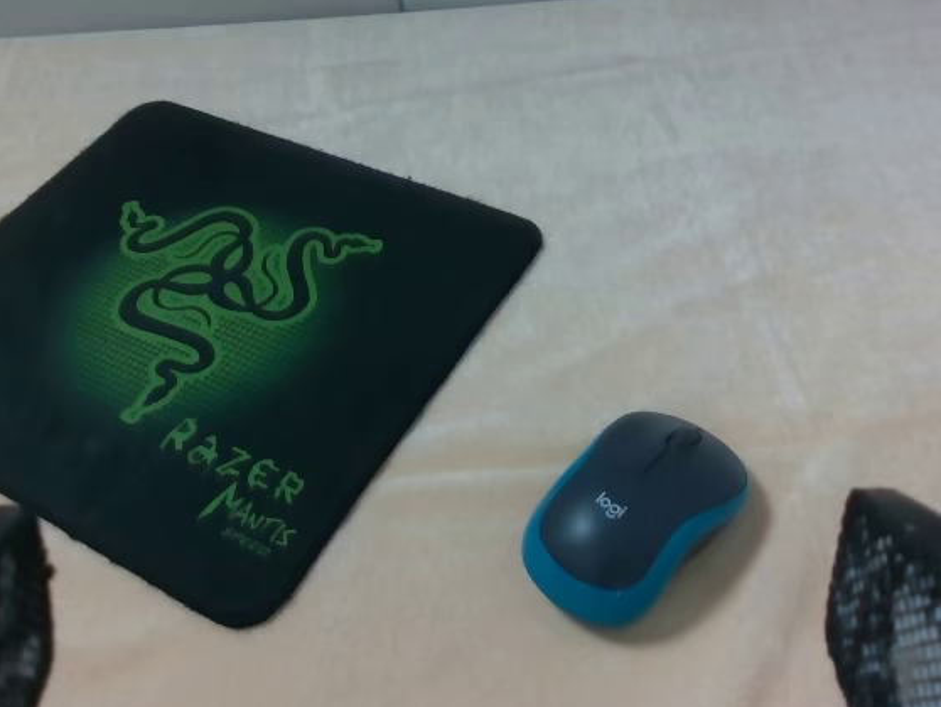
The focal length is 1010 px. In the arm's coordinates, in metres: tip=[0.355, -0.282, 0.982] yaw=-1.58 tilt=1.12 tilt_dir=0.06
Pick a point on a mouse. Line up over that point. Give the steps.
Mouse: at (658, 483)
Spot straight below the gripper: below the picture
Error right in the picture: about 0.060 m
Error up in the picture: about 0.145 m
Picture right, in the arm's axes = (cos(yaw), sin(yaw)) = (cos(-1.58), sin(-1.58)) = (-0.009, -1.000)
Picture up, in the arm's axes = (-sin(yaw), cos(yaw)) = (1.000, -0.009)
Move = error right * picture right + error up * picture up = 0.060 * (-0.009, -1.000) + 0.145 * (1.000, -0.009) = (0.144, -0.061) m
New position = tip + move = (0.355, -0.282) + (0.144, -0.061) = (0.499, -0.343) m
Length of the move = sqrt(0.144^2 + (-0.061)^2) = 0.156 m
Lined up before moving (within 0.02 m)? 0.156 >= 0.02, so no
